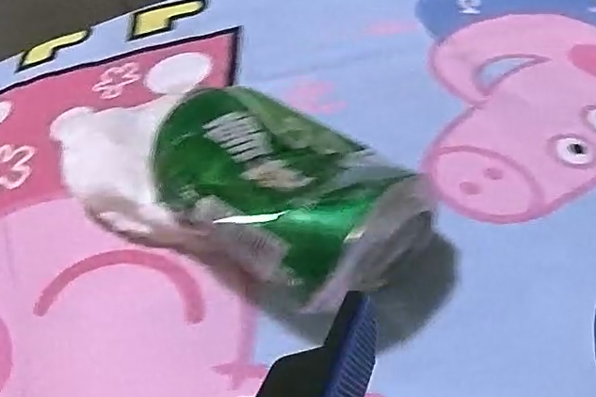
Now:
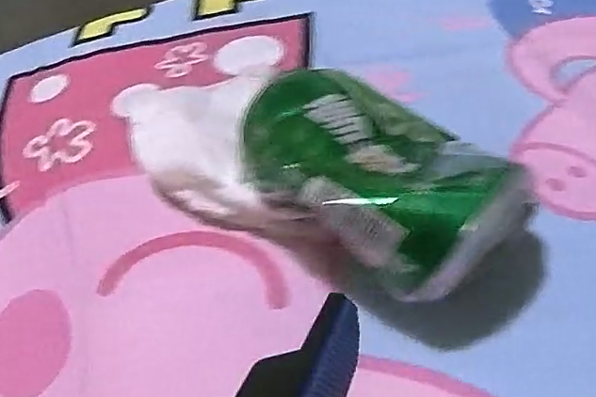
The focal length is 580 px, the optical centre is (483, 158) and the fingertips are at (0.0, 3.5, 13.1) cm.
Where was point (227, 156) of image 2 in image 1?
[145, 177]
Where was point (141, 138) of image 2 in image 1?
[71, 162]
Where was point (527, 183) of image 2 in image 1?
[424, 191]
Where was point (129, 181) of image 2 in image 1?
[62, 203]
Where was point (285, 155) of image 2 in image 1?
[184, 176]
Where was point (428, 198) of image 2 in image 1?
[311, 213]
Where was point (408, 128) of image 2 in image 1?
[312, 141]
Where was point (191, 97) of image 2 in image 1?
[120, 118]
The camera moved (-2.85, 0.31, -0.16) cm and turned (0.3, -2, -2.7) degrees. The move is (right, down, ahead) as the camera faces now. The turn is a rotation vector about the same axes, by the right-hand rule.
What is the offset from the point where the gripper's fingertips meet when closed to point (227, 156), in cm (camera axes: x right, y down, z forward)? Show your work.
Match in image 1: (145, 177)
Lens distortion: too large to triangulate
Estimated depth ≈ 21.0 cm
Right of the camera ≈ -10.0 cm
Down from the camera ≈ -0.1 cm
Offset = (right, down, depth) − fingertips = (-10.0, -0.1, 21.0) − (0.0, 3.5, 13.1) = (-10.0, -3.6, 7.9) cm
Would the fingertips close on that exact spot? no
